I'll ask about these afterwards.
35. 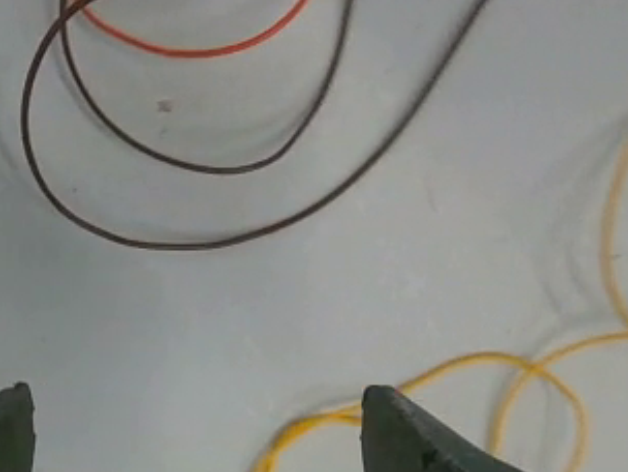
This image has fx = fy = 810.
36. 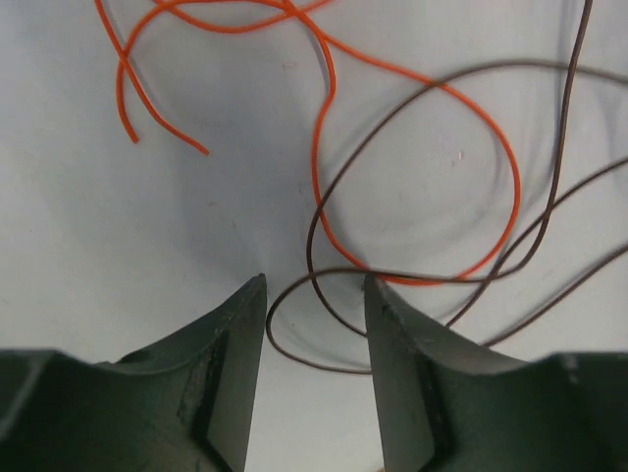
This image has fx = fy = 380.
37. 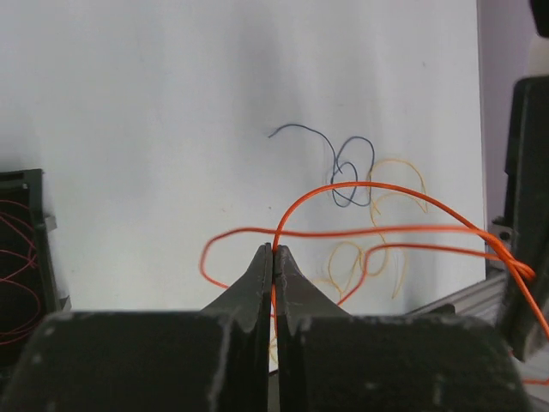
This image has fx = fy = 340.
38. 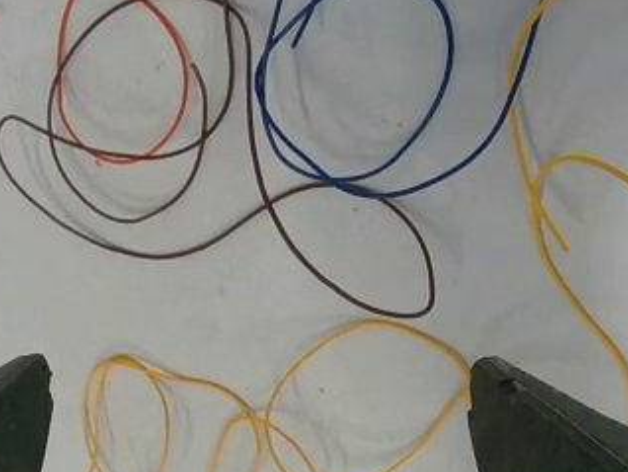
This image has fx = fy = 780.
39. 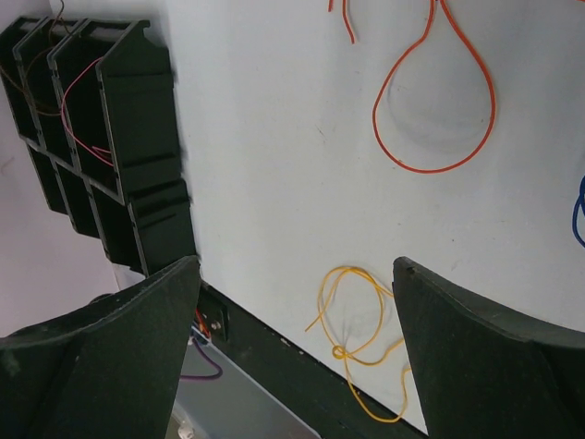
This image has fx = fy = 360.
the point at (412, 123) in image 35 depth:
238 mm.
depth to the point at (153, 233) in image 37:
414 mm.
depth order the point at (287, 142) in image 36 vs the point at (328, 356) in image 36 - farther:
The point at (328, 356) in image 36.
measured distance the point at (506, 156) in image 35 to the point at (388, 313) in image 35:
57 mm.
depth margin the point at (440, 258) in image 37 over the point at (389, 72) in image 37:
98 mm.
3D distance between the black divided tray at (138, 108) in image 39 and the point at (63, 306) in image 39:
580 mm.
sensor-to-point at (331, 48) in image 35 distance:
228 mm.
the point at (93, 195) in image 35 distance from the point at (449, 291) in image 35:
110 mm.
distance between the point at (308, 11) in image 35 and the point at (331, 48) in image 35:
12 mm.
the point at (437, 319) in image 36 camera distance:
159 mm.
